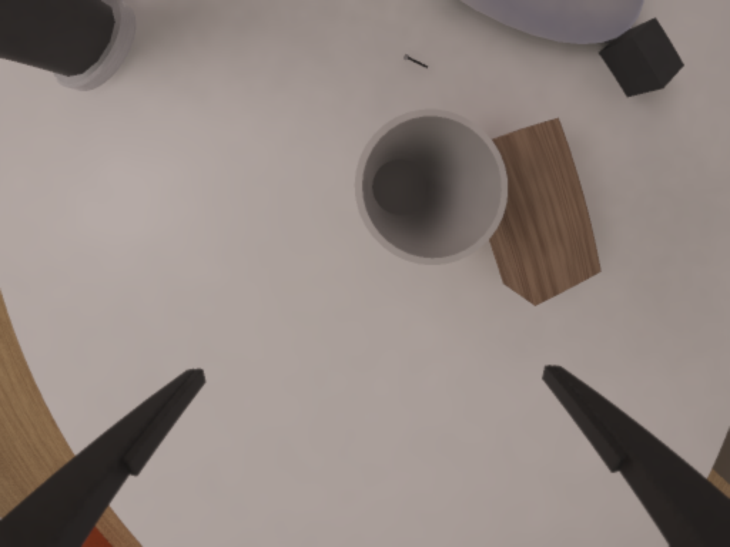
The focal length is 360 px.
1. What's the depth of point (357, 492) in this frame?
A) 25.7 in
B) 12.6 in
B
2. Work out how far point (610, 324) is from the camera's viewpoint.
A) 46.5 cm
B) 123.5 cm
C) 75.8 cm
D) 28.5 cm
D
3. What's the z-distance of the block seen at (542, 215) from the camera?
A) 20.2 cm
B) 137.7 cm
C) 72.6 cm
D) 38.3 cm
A
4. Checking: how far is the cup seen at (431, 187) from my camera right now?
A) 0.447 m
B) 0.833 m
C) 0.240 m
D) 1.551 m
C
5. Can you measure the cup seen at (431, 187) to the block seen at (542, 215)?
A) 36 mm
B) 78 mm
B
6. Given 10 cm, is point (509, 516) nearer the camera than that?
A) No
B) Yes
A
